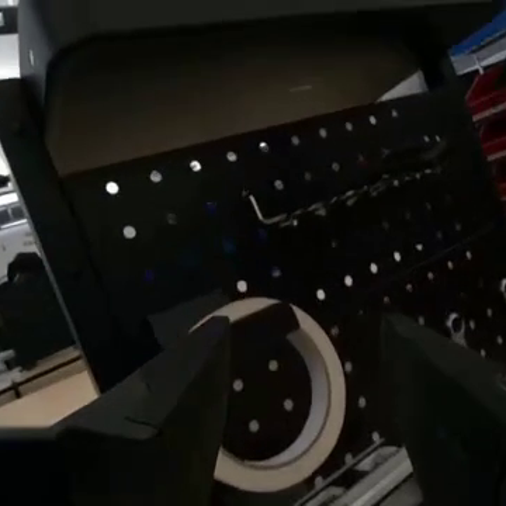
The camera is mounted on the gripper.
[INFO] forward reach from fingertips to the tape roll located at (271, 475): 8.7 centimeters
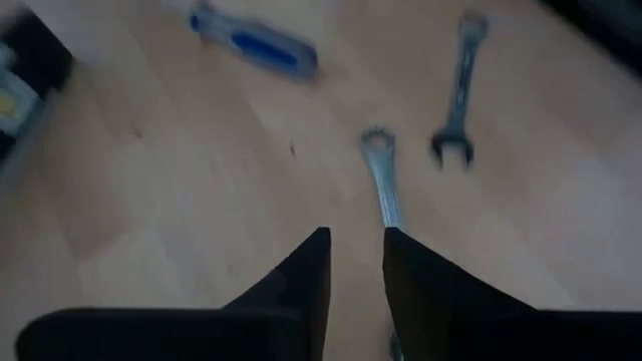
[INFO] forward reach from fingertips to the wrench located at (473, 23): 18.7 centimeters
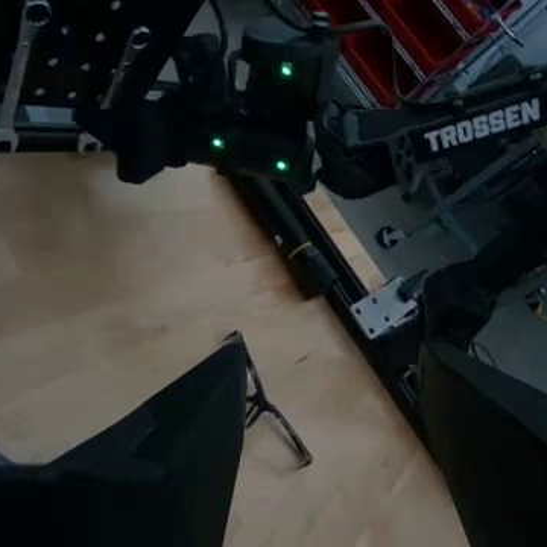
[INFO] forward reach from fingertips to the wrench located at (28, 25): 31.1 centimeters
